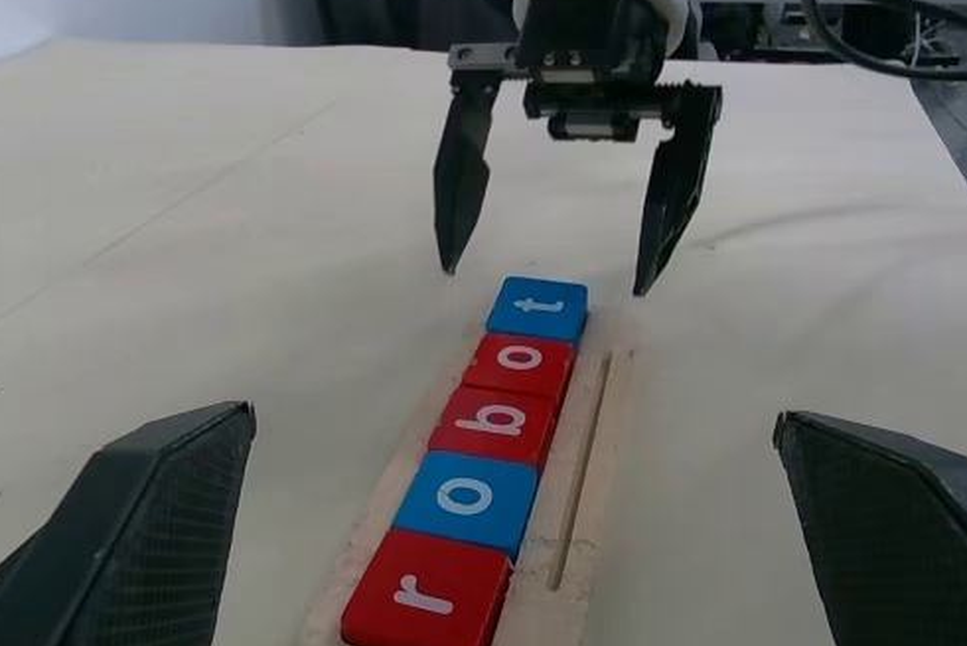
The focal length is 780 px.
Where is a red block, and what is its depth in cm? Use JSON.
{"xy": [429, 597], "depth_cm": 16.4}
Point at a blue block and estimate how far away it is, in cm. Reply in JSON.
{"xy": [464, 498], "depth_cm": 18.9}
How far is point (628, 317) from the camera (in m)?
0.283
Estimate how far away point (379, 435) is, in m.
0.235
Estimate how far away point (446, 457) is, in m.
0.203
